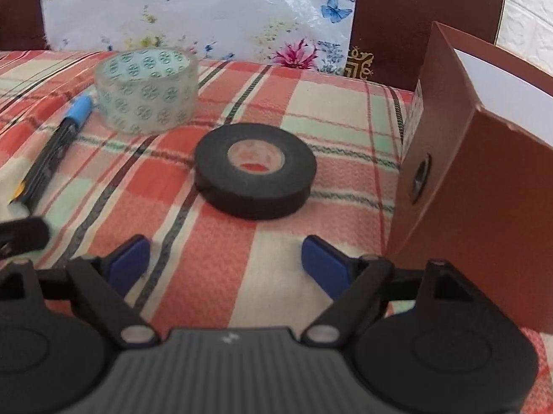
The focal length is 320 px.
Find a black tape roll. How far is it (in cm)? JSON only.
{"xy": [256, 172], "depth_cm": 18.0}
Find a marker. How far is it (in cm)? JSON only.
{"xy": [29, 193], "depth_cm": 16.1}
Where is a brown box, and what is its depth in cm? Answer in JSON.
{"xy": [482, 114], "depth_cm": 7.6}
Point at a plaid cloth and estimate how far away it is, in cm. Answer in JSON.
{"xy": [218, 270], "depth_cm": 14.6}
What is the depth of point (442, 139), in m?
0.112
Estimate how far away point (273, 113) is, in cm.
26.0
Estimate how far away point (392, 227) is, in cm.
16.7
